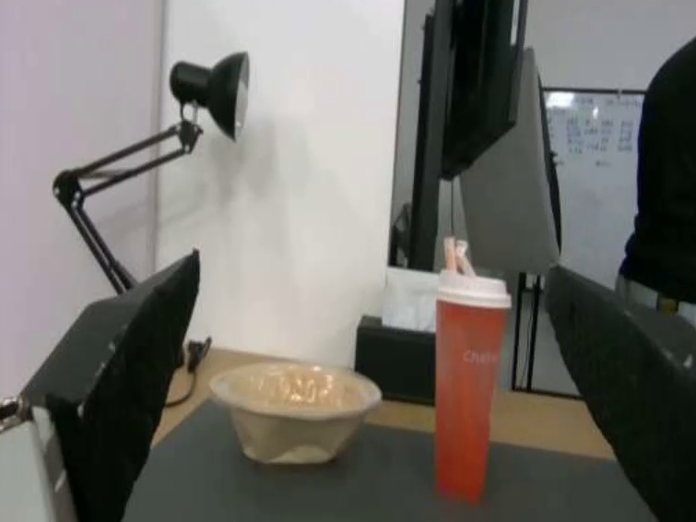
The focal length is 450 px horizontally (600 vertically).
Can you estimate how far pixel x=480, y=215 is from pixel x=658, y=125 in metres?
Approximately 0.91 meters.
Of pixel x=389, y=172 and pixel x=658, y=125, which lies nearer to the camera?
Pixel x=389, y=172.
Can you tell how far pixel x=480, y=215 is from the camera in metres?
Looks like 2.18 meters.
Along the viewing direction, how far away is pixel x=430, y=67 in metres?
The camera is 1.14 meters from pixel x=430, y=67.
How far away does pixel x=662, y=42 sit from the point where this was shot in metres?
Close to 2.77 meters.
Between pixel x=26, y=230 and pixel x=588, y=65, what's closest to the camera?
Pixel x=26, y=230 is nearer.
Calculate the distance from pixel x=662, y=42 to pixel x=588, y=65. [metres]
Around 0.42 meters, point to point.
